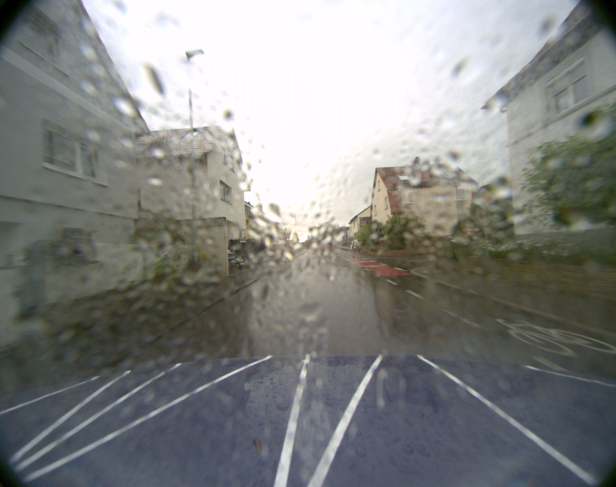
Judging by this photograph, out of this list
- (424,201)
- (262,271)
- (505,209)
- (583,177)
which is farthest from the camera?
(424,201)

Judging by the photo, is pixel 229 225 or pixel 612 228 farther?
pixel 229 225

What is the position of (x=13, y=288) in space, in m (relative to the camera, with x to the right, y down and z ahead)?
(-4.38, 0.63, 3.21)

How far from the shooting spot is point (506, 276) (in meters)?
6.86

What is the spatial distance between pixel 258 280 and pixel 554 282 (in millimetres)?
9924

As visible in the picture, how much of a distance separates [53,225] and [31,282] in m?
3.26

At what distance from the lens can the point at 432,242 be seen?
19.8 m

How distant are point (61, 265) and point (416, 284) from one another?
25347 millimetres

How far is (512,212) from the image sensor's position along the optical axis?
372 inches

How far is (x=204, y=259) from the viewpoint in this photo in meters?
8.91

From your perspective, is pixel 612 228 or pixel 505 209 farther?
pixel 505 209

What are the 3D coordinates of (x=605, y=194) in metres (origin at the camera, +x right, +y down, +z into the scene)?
(6.02, -1.05, 4.39)

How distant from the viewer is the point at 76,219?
236 inches

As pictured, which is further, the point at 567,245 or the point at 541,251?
the point at 567,245

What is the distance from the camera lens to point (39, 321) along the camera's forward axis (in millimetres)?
3335

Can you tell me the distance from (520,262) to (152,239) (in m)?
11.9

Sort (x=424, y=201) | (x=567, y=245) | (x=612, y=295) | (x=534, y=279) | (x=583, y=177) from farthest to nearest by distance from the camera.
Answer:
(x=424, y=201)
(x=567, y=245)
(x=534, y=279)
(x=583, y=177)
(x=612, y=295)

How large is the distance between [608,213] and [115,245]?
13037 millimetres

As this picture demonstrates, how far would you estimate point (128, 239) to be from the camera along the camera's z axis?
721 centimetres

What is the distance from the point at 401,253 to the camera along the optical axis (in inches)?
787

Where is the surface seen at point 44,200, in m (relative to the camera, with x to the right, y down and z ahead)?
(-6.40, -1.10, 5.24)

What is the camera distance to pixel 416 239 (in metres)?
20.2

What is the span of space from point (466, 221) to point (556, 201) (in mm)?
5224
